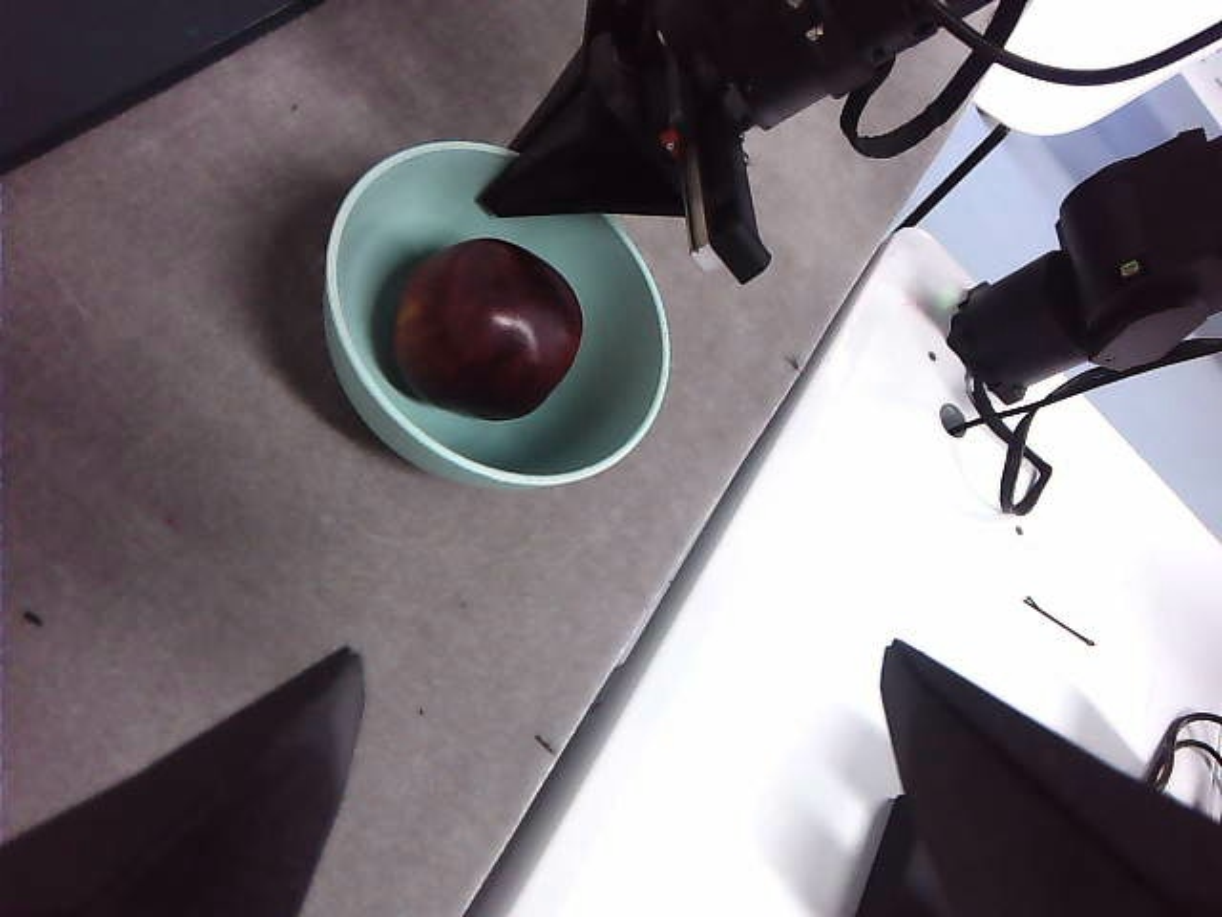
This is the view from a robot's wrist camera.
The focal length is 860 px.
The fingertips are 18.0 centimeters off the table.
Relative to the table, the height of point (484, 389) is 4.1 centimeters.
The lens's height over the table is 28.8 centimeters.
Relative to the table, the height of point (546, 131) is 6.6 centimeters.
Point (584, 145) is 8.0 centimeters above the table.
